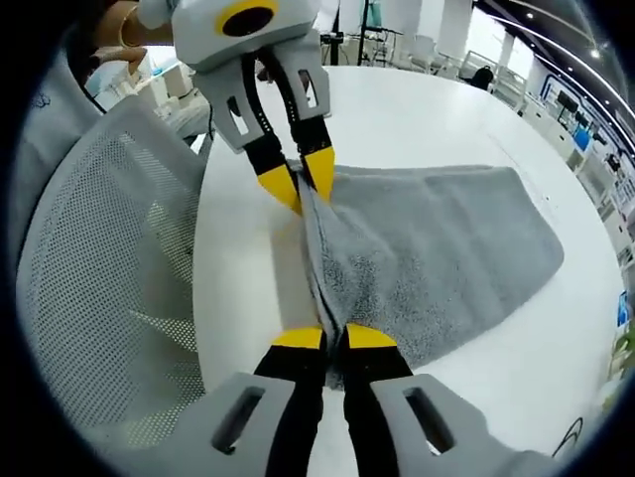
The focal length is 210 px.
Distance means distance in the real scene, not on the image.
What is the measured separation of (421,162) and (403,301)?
0.20m

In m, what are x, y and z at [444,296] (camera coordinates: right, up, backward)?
(0.095, -0.053, -0.147)

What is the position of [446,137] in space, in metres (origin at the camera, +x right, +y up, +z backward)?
(0.214, 0.169, -0.307)

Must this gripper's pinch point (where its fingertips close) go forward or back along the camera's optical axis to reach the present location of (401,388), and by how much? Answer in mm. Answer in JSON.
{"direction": "back", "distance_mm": 77}

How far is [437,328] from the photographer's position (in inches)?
5.23

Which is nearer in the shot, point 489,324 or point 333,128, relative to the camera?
point 489,324

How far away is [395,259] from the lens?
6.42 inches

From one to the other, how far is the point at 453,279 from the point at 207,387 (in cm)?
22.8

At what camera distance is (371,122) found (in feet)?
1.02

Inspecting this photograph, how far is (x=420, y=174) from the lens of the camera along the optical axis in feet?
0.73

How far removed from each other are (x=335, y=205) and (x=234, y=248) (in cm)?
10.3

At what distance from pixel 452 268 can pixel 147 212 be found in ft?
1.02

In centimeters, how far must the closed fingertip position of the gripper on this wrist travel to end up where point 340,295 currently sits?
1.5

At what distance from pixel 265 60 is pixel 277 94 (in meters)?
0.35

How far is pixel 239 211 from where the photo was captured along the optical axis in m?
0.21

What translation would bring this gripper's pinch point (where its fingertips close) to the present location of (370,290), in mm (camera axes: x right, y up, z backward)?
(19, 14, -14)

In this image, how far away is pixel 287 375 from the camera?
0.204ft

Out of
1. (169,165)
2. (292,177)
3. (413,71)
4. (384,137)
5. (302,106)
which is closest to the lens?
(302,106)

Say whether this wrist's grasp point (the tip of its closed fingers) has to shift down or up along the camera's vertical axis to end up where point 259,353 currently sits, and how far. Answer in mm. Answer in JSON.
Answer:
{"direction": "down", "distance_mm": 38}

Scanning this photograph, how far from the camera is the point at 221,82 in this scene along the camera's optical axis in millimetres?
97

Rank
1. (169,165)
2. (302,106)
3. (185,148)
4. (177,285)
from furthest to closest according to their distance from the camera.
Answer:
(185,148) > (169,165) > (177,285) > (302,106)

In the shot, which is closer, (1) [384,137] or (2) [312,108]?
(2) [312,108]

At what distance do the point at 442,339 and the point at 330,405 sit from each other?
3.84 inches

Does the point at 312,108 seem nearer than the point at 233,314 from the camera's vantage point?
Yes

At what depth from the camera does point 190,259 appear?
0.19 m

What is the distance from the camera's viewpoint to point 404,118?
0.33 meters

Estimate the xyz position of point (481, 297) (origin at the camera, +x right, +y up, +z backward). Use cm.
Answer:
(13.7, -5.8, -14.4)
